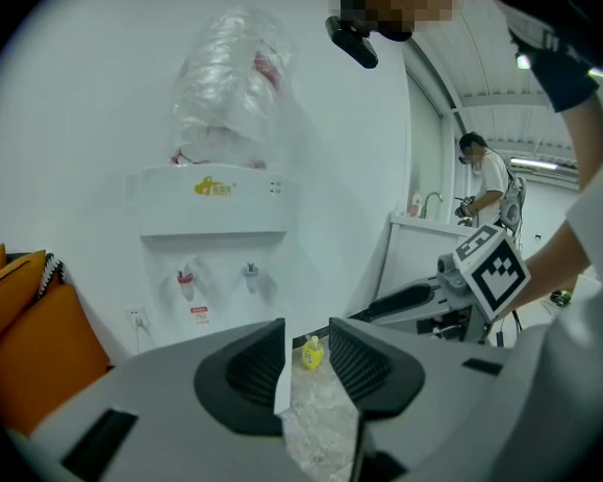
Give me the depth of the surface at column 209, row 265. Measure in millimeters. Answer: The surface at column 209, row 265 sits about 266 mm away.
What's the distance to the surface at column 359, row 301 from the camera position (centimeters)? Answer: Depth: 97.1 cm.
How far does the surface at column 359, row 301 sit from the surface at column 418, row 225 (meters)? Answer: The distance is about 0.607 m.
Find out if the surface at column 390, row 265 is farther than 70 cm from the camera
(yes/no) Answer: yes
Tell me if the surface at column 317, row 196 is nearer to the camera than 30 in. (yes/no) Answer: yes
